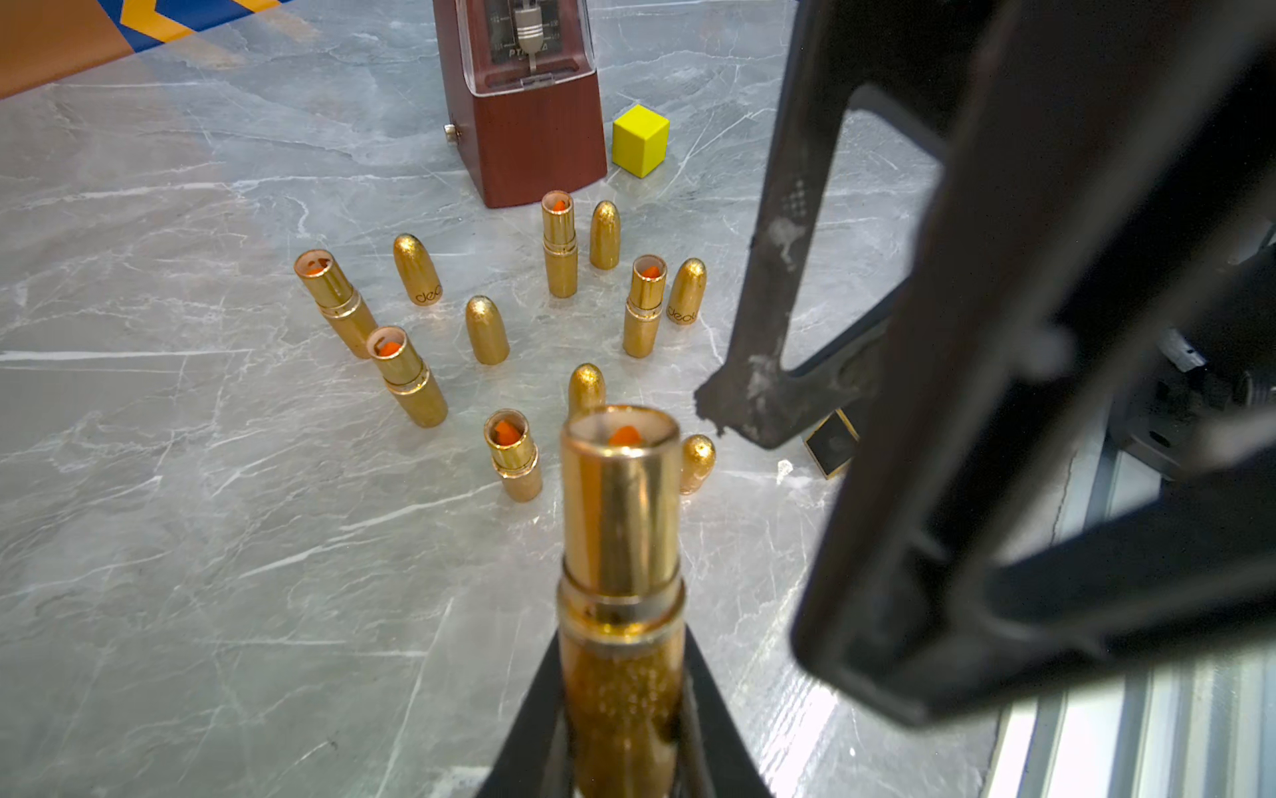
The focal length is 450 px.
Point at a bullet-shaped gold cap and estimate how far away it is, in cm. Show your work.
Pixel: (485, 325)
Endpoints: (477, 296), (495, 363)
Apparent size = sqrt((495 - 477)^2 + (363 - 296)^2) = 69 px
Actual size ≈ 3.8 cm
Distance = focal length * actual size / apparent size = 450 * 3.8 / 69 = 24.8 cm
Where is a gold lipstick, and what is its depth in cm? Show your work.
Pixel: (622, 594)
Endpoints: (557, 601), (684, 601)
Apparent size = 684 - 557 = 127 px
Actual size ≈ 1.8 cm
Distance = focal length * actual size / apparent size = 450 * 1.8 / 127 = 6.4 cm
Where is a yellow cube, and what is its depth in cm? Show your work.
Pixel: (640, 131)
Endpoints: (612, 137), (666, 145)
Apparent size = sqrt((666 - 612)^2 + (145 - 137)^2) = 55 px
Actual size ≈ 3.9 cm
Distance = focal length * actual size / apparent size = 450 * 3.9 / 55 = 31.9 cm
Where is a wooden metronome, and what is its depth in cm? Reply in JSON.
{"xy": [516, 48], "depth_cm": 25.5}
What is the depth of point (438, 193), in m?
0.310
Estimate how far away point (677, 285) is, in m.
0.255
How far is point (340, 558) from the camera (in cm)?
19.7
